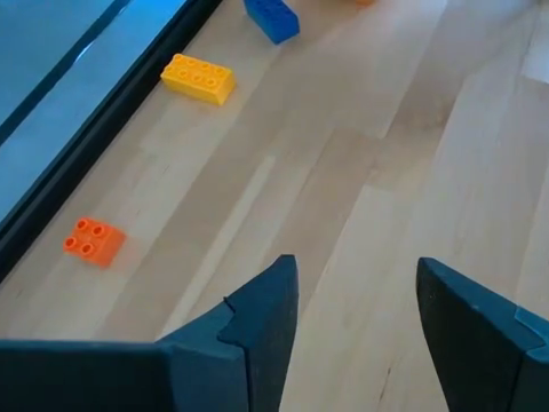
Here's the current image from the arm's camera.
Question: Relative to the gripper's current aim, how far over and up or down is the yellow block at pixel (196, 78) (centimetres)?
Answer: 13.5 cm left / 5.3 cm up

Question: Is the orange-red block at pixel (94, 242) beyond where the jaws end up after a 32 cm advance along their pointing direction?
Answer: no

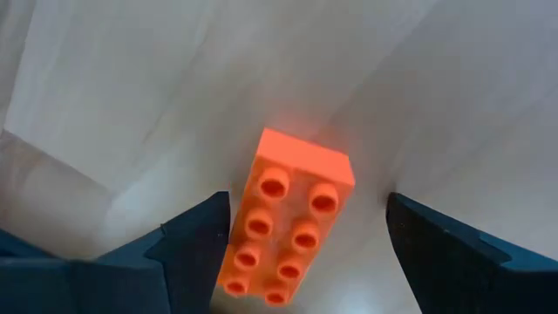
Question: Relative to the gripper's current aim, how far over and up or down is the orange block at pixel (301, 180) (centimetres)?
Answer: 0.4 cm left / 2.0 cm up

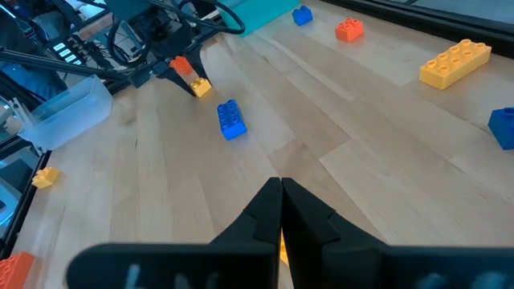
Question: Relative to the gripper's current aim, how far over and up or down is the orange-red block at pixel (350, 28) (centimetres)?
Answer: 14.2 cm right / 8.1 cm up

